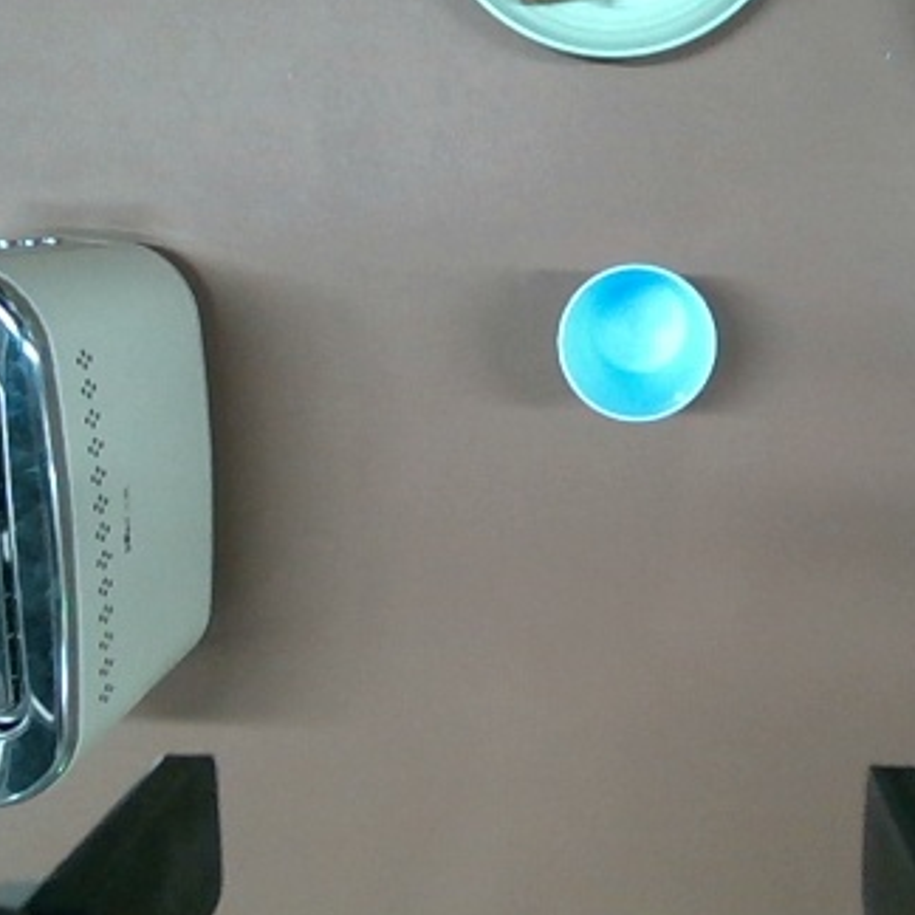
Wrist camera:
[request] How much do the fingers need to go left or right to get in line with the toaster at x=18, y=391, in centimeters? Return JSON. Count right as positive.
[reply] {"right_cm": -23.8}
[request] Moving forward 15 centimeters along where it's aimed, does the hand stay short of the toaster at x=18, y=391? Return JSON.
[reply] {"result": true}
